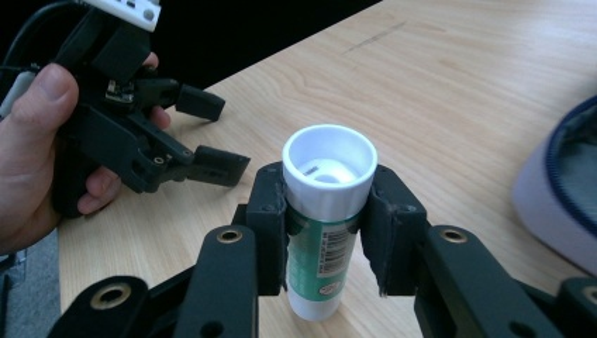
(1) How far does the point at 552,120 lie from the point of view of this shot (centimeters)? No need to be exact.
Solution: Around 21 centimeters.
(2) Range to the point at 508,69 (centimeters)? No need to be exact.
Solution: I'd estimate 26 centimeters.
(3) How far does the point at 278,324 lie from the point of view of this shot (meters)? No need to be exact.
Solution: Maybe 0.15 meters.
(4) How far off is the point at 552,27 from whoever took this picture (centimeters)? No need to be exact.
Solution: Its depth is about 29 centimeters.
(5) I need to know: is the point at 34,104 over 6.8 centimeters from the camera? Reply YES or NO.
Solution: YES
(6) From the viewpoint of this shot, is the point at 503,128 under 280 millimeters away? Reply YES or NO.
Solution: YES
